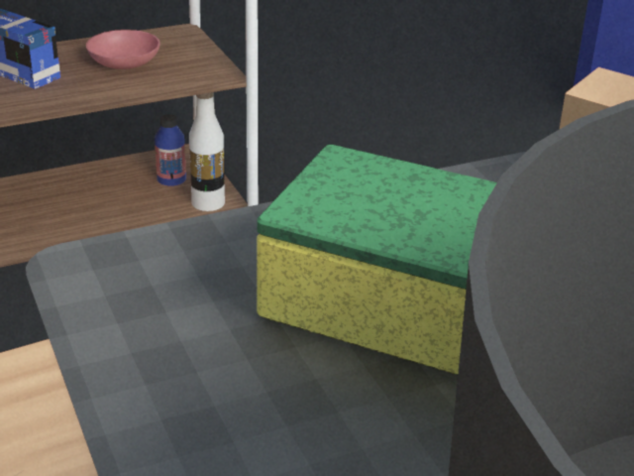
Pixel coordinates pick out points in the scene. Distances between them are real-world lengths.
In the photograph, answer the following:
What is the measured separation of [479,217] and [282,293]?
6.16 inches

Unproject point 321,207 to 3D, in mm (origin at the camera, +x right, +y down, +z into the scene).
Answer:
(1, -10, 353)

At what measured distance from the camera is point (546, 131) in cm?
223.8

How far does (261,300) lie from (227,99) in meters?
1.996

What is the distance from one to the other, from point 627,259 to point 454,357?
0.079m

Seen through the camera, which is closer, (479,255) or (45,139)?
(479,255)

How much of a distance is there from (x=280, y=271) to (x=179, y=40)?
5.387 ft

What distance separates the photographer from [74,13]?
8.942 ft

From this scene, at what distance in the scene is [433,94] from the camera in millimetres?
2375

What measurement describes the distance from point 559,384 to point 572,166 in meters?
0.071

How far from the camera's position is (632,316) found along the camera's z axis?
29.2 centimetres

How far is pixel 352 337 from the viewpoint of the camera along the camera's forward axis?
0.354 metres

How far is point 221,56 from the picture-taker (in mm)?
1879

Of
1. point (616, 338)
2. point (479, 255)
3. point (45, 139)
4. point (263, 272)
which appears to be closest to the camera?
point (479, 255)

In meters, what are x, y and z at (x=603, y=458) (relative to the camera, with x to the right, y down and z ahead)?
(0.083, 0.064, 0.310)

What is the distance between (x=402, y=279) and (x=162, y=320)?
8.7 centimetres

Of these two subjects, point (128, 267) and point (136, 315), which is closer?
point (136, 315)

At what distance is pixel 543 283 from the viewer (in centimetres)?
25.8

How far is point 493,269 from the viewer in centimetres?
22.1

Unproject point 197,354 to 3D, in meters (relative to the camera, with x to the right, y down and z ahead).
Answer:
(-0.039, 0.038, 0.351)

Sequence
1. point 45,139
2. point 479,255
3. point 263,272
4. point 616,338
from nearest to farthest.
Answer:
1. point 479,255
2. point 616,338
3. point 263,272
4. point 45,139

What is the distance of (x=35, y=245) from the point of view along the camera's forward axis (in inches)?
71.32

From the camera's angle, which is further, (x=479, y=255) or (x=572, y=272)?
(x=572, y=272)
